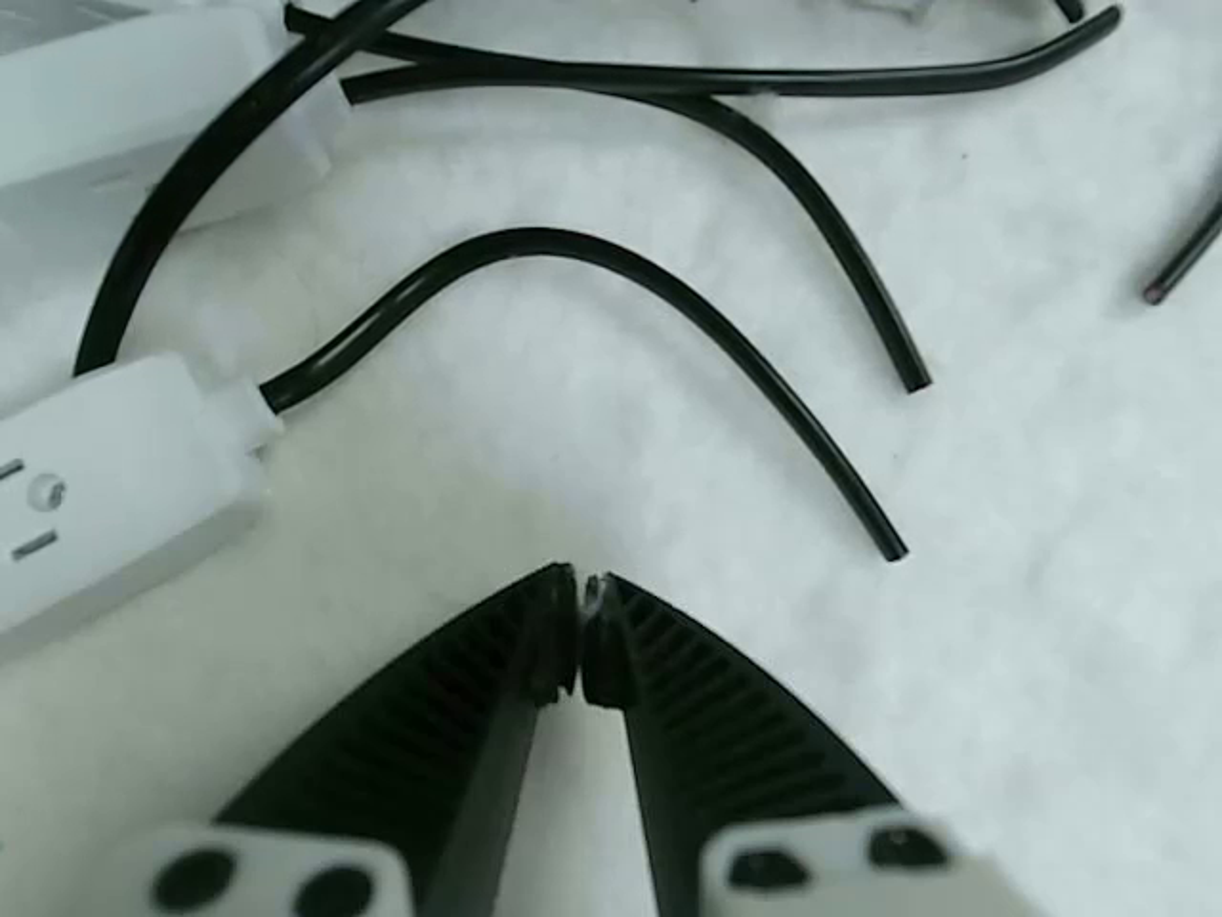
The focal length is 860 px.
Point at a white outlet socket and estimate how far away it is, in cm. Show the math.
Location: (105, 488)
Edges: (59, 392), (162, 579)
Apparent span = sqrt((162 - 59)^2 + (579 - 392)^2) = 213 px
Physical span: about 3.2 cm
Distance = focal length * physical span / apparent span = 860 * 3.2 / 213 = 12.9 cm
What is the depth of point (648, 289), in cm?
13.7
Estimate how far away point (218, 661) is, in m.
0.138
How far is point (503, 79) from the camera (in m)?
0.141
